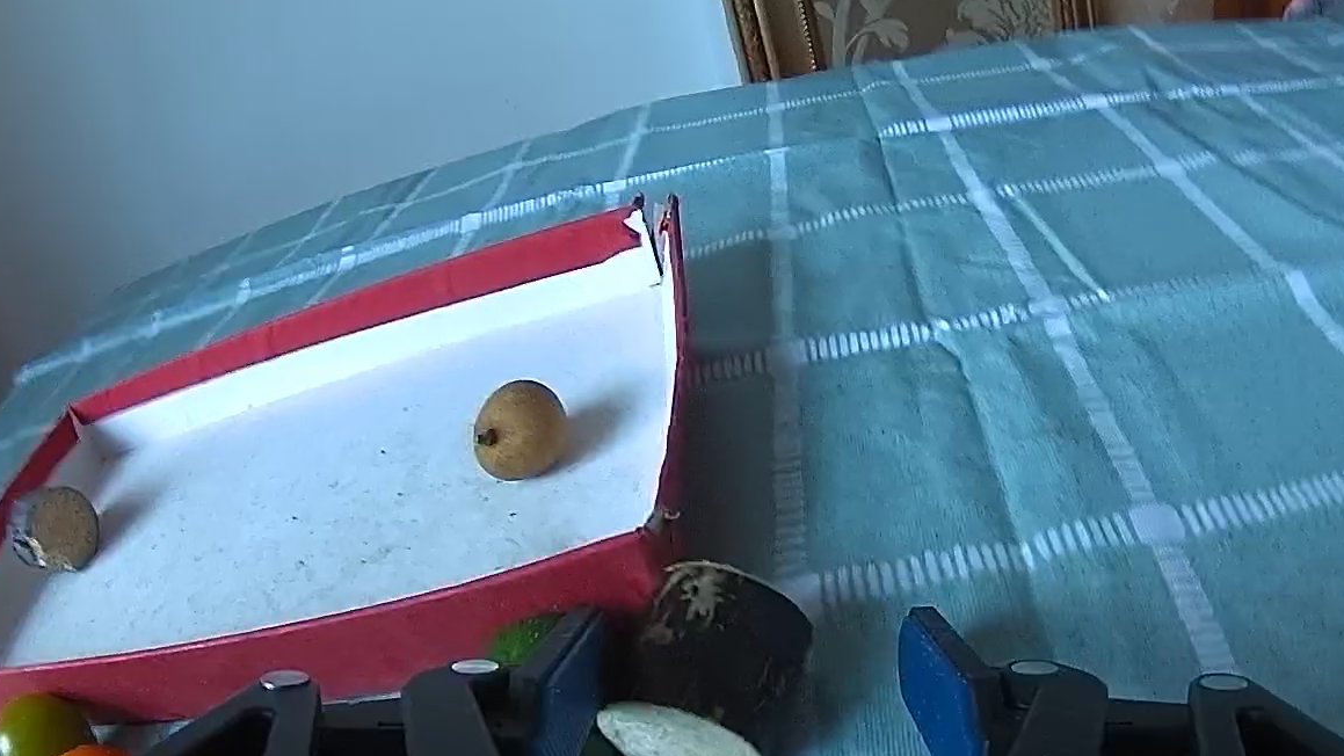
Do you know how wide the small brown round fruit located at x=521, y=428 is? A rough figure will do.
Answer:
27 mm.
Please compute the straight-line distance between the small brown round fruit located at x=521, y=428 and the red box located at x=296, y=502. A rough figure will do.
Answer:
104 mm.
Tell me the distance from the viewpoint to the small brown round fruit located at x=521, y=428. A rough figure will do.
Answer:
248 mm.
